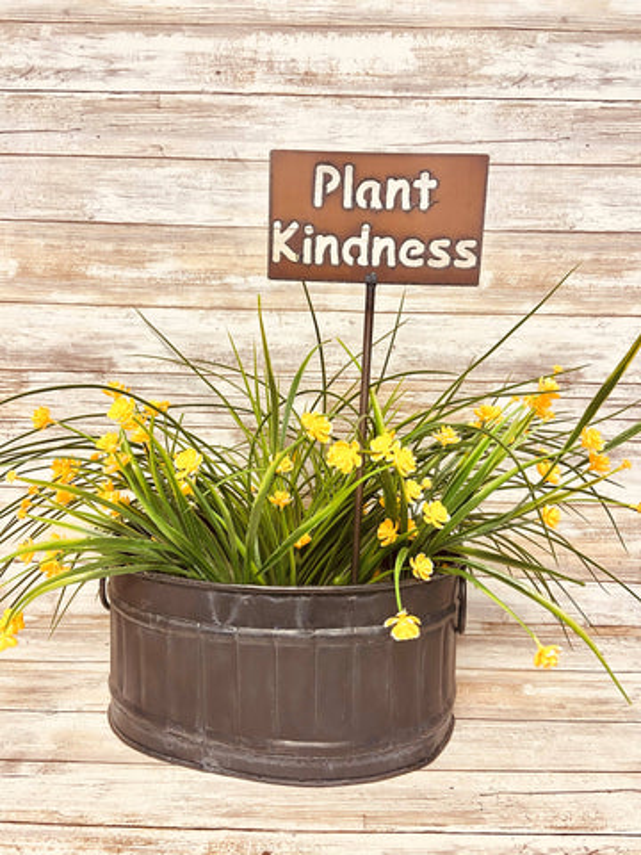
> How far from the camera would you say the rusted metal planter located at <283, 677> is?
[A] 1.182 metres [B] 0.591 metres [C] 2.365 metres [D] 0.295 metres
[A] 1.182 metres
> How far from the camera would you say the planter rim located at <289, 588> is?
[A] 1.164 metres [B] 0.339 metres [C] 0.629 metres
[A] 1.164 metres
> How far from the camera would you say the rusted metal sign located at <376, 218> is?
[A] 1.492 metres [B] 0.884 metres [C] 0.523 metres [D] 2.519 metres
[A] 1.492 metres
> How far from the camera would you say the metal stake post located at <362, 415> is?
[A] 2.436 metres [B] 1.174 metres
[B] 1.174 metres
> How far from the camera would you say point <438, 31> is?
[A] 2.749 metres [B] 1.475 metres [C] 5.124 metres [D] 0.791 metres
[B] 1.475 metres
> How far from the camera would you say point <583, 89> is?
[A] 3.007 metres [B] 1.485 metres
[B] 1.485 metres
